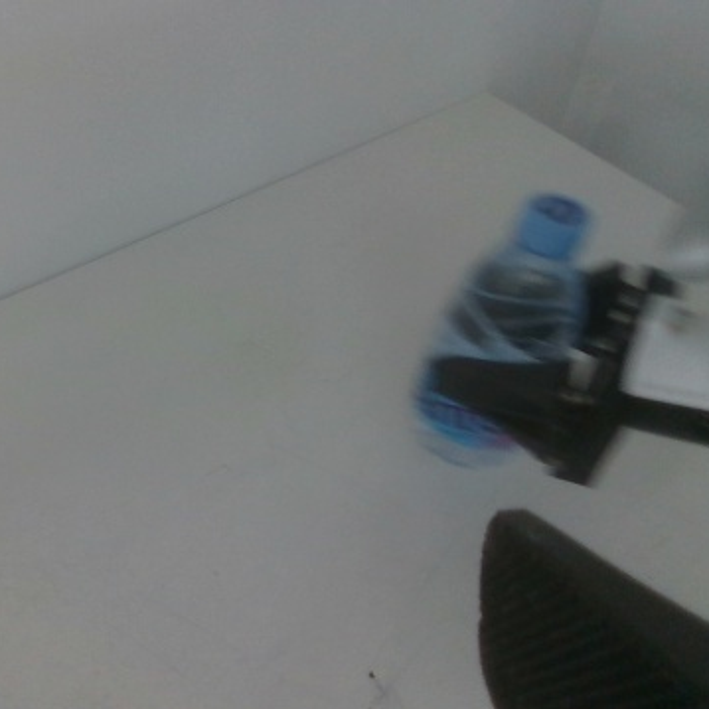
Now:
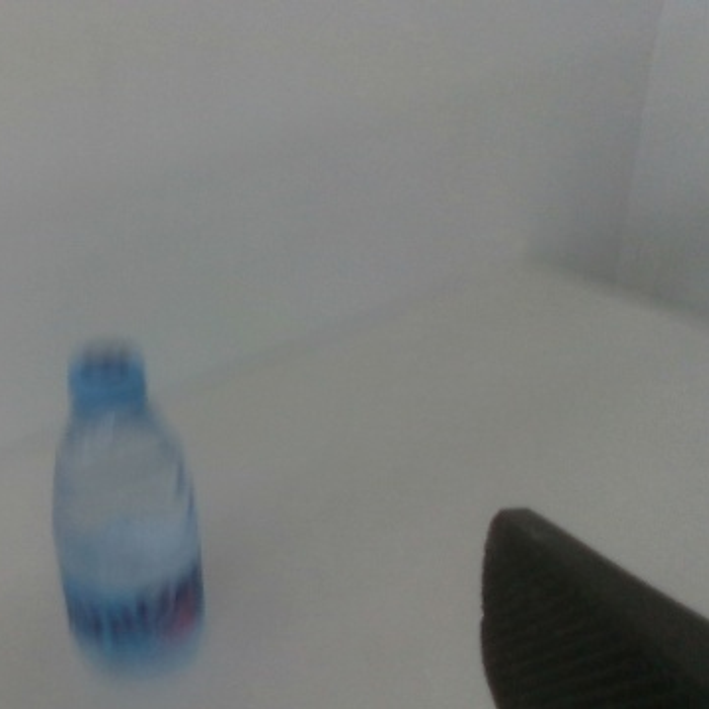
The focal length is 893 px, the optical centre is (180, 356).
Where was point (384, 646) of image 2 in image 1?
[327, 479]
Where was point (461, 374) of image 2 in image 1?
[412, 210]
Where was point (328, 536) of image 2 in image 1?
[285, 376]
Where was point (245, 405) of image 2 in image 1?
[212, 240]
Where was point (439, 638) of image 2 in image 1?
[373, 473]
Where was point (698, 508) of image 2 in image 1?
hidden
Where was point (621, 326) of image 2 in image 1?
[564, 161]
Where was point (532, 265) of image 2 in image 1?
[491, 85]
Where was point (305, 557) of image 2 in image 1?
[264, 396]
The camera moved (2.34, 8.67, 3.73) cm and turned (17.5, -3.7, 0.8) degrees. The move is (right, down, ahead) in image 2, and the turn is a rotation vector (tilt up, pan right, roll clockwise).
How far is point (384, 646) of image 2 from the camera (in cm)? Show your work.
Match in image 1: (327, 479)
Lens distortion: small
With the camera's turn undone = (327, 479) rotated by (-17.5, 3.7, -0.8) degrees = (409, 780)
Disparity in y = 780 - 646 = 134 px
Pixels from centre = 780 - 356 = 424 px
Depth = (focal length * move down - pixels from centre * move ahead) / disparity = (893 * 8.67 - 424 * 3.73) / 134 = (7742.31 - 1581.52) / 134 = 6160.79 / 134 = 46.0 cm
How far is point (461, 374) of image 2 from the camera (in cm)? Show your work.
Match in image 1: (412, 210)
Lens distortion: small
With the camera's turn undone = (412, 210) rotated by (-17.5, 3.7, -0.8) degrees = (474, 481)
Disparity in y = 481 - 374 = 107 px
Pixels from centre = 481 - 356 = 125 px
Depth = (focal length * move down - pixels from centre * move ahead) / disparity = (893 * 8.67 - 125 * 3.73) / 107 = (7742.31 - 466.25) / 107 = 7276.06 / 107 = 68.0 cm
